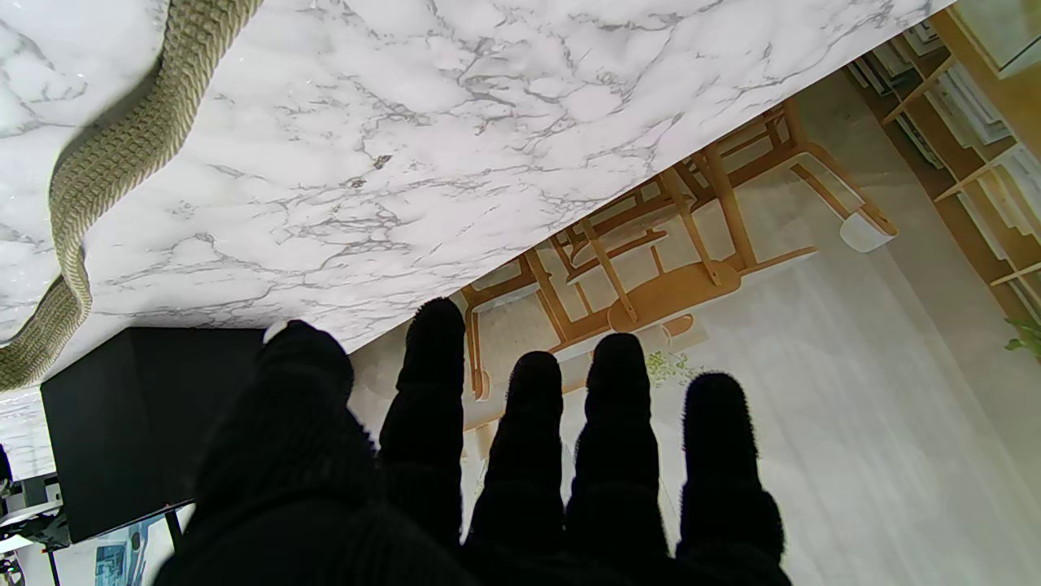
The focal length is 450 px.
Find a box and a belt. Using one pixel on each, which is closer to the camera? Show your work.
Box: at (139, 415), depth ≈ 35.4 cm
Belt: at (106, 163), depth ≈ 19.1 cm
Comparison: 19.1 < 35.4
Answer: belt
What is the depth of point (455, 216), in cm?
38.1
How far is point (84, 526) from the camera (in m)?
0.37
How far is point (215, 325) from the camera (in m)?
0.41
